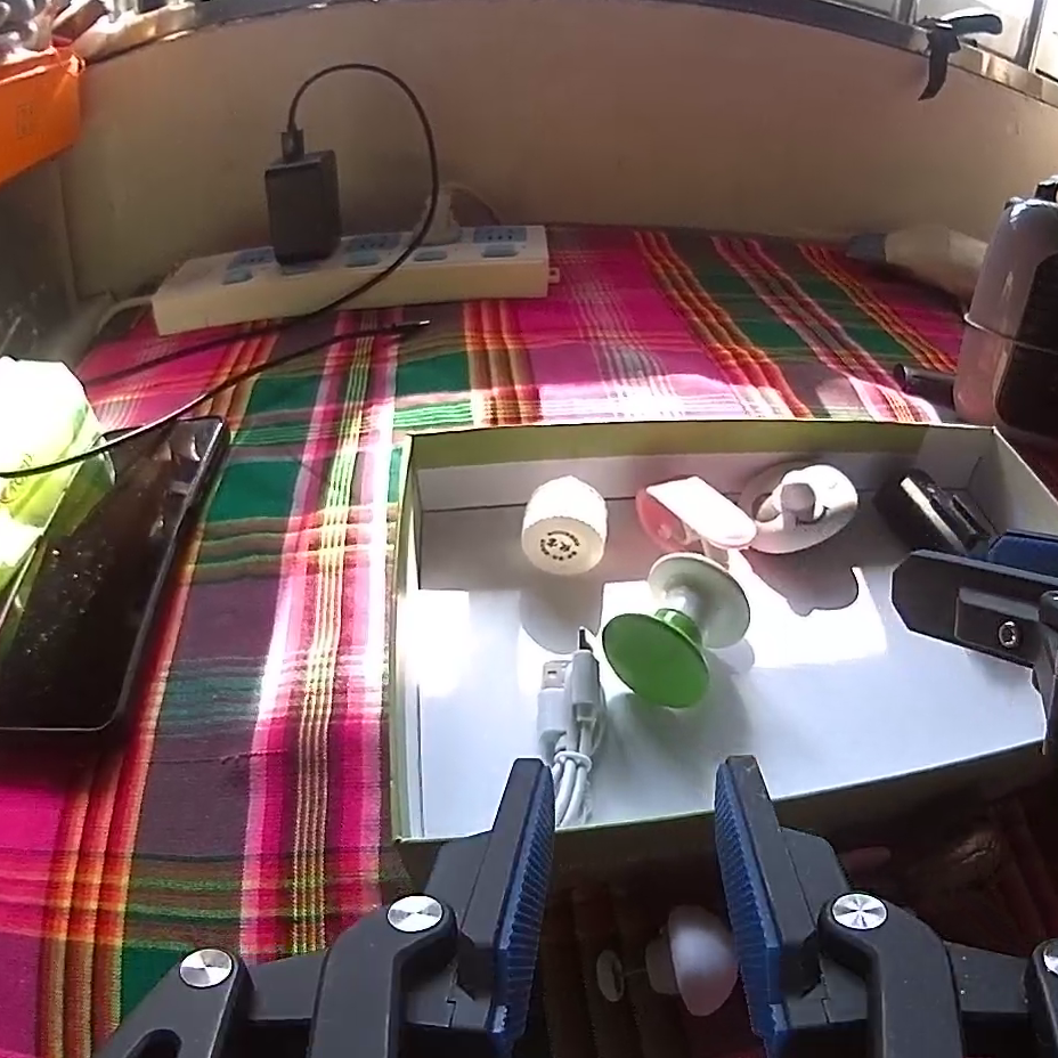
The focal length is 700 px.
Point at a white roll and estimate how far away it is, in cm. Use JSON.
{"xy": [566, 517], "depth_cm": 21.6}
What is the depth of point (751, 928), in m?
0.082
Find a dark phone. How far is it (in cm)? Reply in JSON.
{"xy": [65, 660], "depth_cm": 17.7}
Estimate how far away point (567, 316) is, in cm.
37.8
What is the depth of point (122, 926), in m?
0.136
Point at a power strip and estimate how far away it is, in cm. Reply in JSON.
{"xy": [218, 290], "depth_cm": 34.3}
